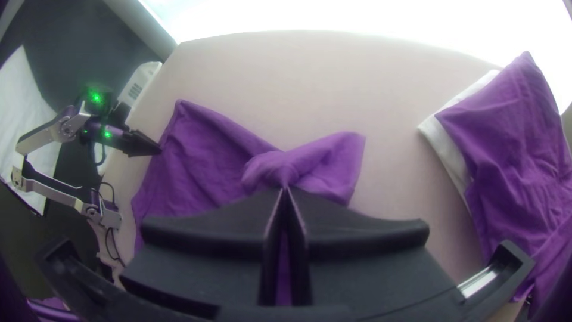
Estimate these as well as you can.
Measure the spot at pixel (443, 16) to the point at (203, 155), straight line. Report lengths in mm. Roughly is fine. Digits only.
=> 631
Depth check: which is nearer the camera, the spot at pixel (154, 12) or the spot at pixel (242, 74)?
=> spot at pixel (242, 74)
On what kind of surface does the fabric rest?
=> A pale, smooth tabletop.
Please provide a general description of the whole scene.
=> Dark gripper jaws extend into the foreground above a pale table on which purple fabric is lying. Another robotic arm with green lights reaches in from the left, and more purple fabric lies at the right beside a white material. The area beyond the table is very bright.
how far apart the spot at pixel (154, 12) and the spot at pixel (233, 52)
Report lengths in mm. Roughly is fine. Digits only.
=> 801
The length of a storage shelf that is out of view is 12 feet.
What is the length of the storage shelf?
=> The storage shelf is 12 feet long.
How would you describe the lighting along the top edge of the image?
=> Very bright and overexposed.
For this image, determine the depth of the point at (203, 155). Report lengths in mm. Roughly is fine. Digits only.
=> 376
